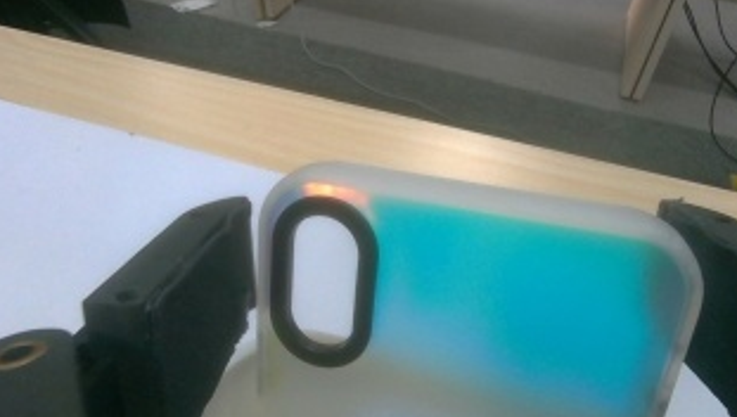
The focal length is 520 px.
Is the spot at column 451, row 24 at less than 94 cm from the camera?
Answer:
No
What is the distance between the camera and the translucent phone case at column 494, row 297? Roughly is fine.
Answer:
8 cm
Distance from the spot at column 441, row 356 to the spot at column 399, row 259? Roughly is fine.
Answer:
2 cm
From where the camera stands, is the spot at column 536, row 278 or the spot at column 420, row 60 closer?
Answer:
The spot at column 536, row 278
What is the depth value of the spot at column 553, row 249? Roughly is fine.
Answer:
7 cm
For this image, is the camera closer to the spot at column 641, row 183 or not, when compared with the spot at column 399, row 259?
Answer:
No
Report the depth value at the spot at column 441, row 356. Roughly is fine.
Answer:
8 cm
